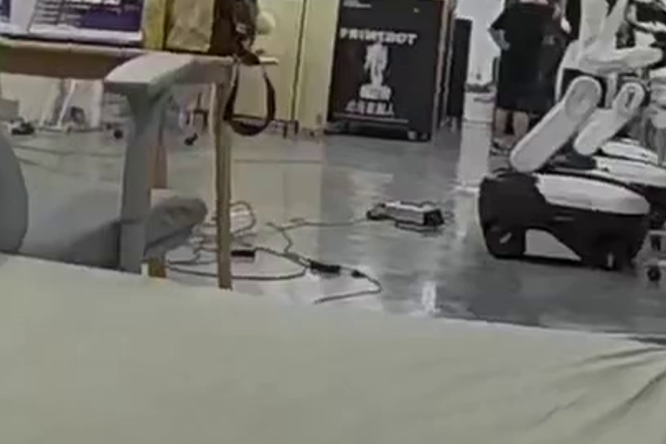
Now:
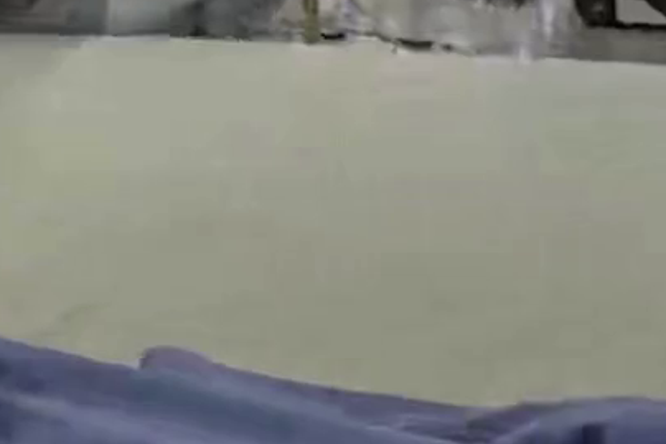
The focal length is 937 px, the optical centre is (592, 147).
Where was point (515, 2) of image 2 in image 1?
[425, 227]
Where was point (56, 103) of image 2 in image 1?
out of view
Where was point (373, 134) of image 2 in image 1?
[278, 399]
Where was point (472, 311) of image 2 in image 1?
out of view
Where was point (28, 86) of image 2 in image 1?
out of view
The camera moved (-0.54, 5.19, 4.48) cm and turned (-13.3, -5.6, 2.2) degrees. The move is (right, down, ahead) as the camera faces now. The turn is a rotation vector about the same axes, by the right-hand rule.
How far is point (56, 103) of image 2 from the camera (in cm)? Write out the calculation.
In image 1: out of view, so can't triangulate
Estimated depth ≈ 79.5 cm
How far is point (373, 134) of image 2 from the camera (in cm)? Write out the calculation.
In image 1: (278, 399)
Lens distortion: too large to triangulate
Estimated depth ≈ 75.6 cm
